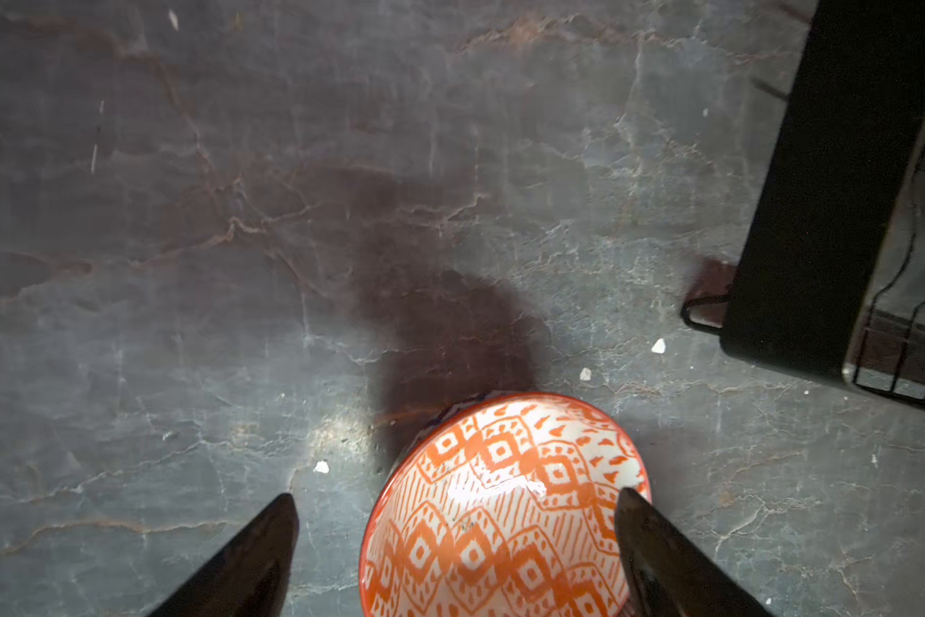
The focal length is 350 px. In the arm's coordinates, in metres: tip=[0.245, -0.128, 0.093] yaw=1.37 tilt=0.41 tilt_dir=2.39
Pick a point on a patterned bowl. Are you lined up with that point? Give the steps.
Patterned bowl: at (489, 538)
Spot straight below the gripper: (414, 398)
Error right in the image ≈ 0.036 m
Error up in the image ≈ -0.069 m
Image right, in the arm's axes = (cos(yaw), sin(yaw)) = (cos(1.37), sin(1.37)) = (0.199, 0.980)
Image up, in the arm's axes = (-sin(yaw), cos(yaw)) = (-0.980, 0.199)
Move = error right * image right + error up * image up = 0.036 * (0.199, 0.980) + (-0.069) * (-0.980, 0.199) = (0.075, 0.022) m
New position = tip + move = (0.245, -0.128) + (0.075, 0.022) = (0.320, -0.106) m
Length of the move = sqrt(0.075^2 + 0.022^2) = 0.078 m
Lined up (within 0.02 m)? 0.078 >= 0.02, so no
